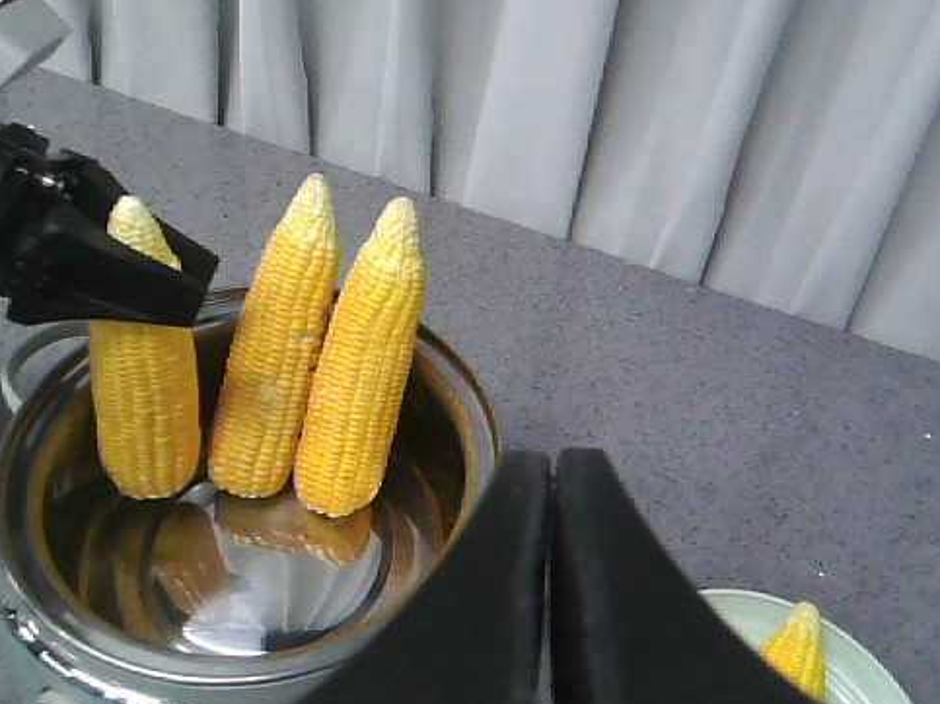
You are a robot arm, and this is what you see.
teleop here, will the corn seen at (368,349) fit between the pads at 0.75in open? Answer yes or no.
no
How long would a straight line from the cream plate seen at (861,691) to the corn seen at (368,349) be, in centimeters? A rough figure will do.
33cm
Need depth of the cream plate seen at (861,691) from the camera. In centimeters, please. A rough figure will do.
54cm
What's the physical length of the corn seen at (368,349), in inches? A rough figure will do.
7in
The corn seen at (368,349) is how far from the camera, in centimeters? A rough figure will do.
51cm
